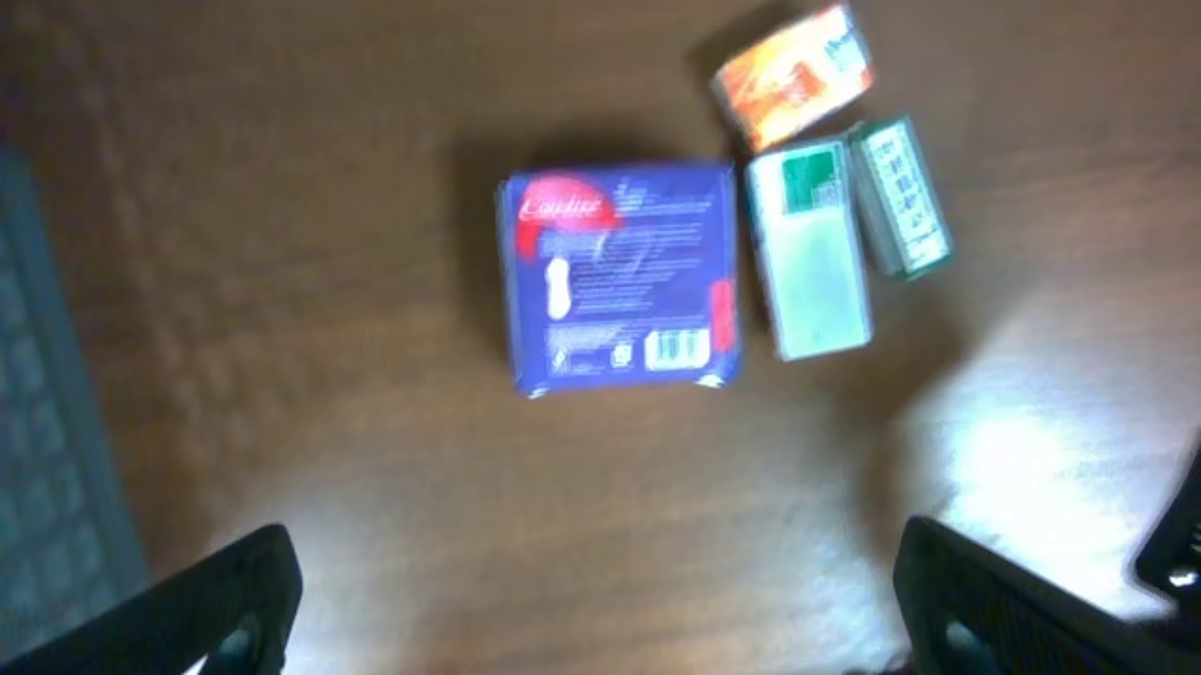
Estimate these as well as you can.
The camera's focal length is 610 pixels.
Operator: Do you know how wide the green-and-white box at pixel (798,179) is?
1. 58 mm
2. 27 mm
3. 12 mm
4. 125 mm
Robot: 1
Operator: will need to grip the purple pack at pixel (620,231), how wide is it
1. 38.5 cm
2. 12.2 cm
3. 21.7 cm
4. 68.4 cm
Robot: 2
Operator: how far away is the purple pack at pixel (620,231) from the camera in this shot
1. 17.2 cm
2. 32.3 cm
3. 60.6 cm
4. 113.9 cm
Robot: 2
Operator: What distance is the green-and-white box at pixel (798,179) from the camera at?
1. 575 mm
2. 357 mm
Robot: 2
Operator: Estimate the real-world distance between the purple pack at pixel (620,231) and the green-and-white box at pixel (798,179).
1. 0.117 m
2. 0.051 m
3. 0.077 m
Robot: 1
